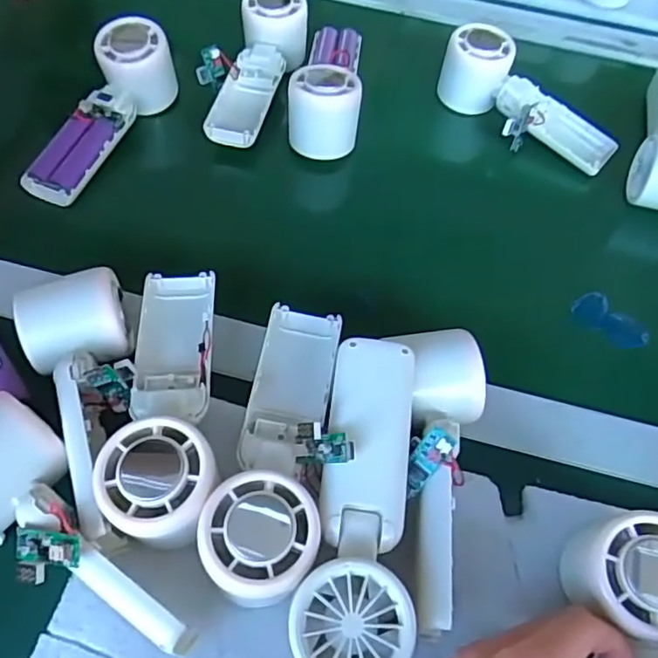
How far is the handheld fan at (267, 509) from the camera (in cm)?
32.2
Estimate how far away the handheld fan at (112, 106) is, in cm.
47.3
